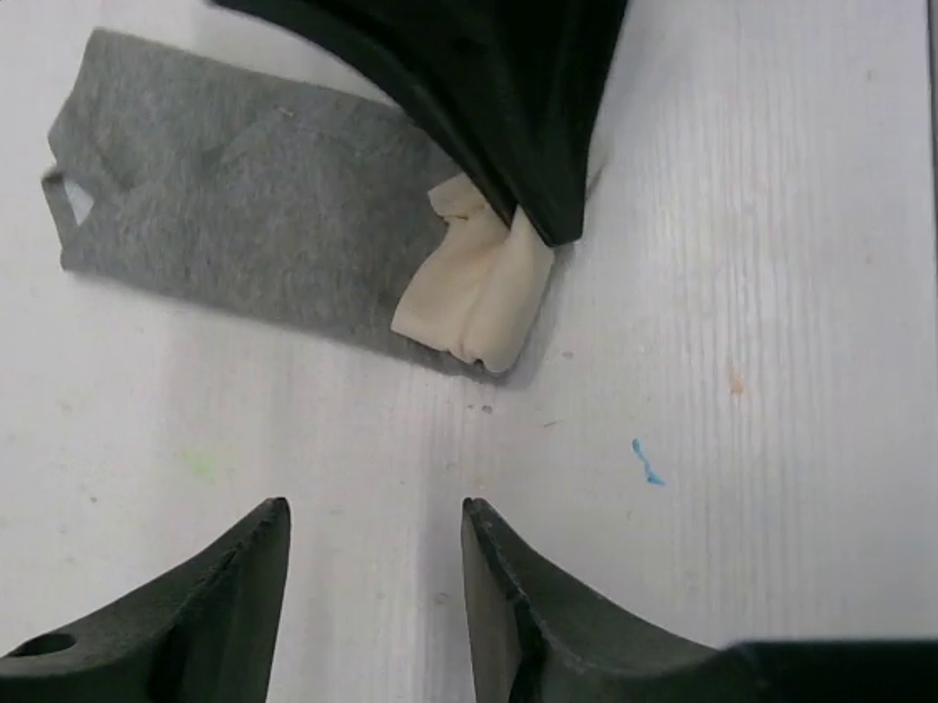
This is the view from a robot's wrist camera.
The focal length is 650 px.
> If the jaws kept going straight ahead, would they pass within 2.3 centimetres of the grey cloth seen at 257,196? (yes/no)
no
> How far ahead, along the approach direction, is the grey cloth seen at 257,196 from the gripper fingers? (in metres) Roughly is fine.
0.15 metres
